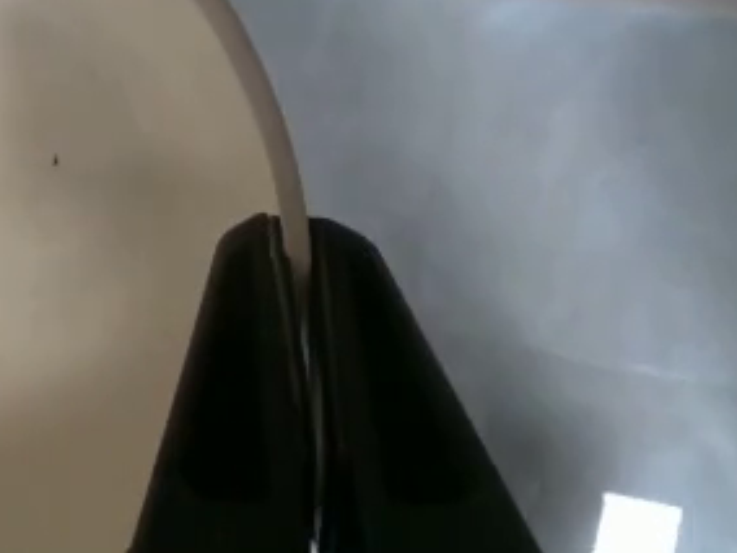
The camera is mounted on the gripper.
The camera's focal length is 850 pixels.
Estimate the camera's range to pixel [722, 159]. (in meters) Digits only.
0.681
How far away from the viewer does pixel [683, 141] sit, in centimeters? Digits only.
68.1
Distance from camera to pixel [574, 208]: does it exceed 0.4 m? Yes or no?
Yes
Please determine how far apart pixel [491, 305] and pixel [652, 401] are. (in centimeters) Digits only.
14.1
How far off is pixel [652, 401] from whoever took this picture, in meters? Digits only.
0.701
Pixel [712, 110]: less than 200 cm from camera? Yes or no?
Yes
